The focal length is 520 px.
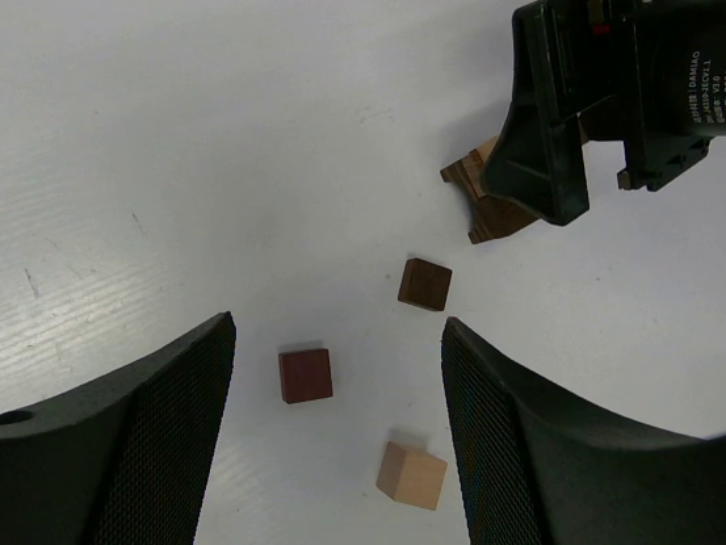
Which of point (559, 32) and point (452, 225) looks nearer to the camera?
point (559, 32)

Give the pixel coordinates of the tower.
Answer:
[489,196]

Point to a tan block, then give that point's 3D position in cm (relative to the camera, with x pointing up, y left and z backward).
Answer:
[410,474], at (-12.2, -2.9, -31.2)

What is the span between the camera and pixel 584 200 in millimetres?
249

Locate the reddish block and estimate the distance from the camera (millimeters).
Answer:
(306, 373), 311 millimeters

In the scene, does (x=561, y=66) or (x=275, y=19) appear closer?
(x=561, y=66)

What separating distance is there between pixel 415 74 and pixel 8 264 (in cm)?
28.9

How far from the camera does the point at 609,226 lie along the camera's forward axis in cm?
42.5

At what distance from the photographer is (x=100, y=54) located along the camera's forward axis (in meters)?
0.300

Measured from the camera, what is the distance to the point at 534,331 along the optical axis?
15.30 inches

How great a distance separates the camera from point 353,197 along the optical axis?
1.141 ft

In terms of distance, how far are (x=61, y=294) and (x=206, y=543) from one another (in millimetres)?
164

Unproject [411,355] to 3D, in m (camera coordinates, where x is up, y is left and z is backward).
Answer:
(-0.056, -0.033, -0.351)

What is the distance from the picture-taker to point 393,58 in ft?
1.209

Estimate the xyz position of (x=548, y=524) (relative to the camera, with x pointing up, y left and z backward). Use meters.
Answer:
(-0.033, -0.024, -0.067)

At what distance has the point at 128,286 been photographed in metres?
0.293

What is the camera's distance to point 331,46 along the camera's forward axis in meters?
0.352

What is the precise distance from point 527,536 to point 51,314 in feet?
0.927

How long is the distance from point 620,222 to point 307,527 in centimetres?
33.8

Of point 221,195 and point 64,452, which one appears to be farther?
point 221,195
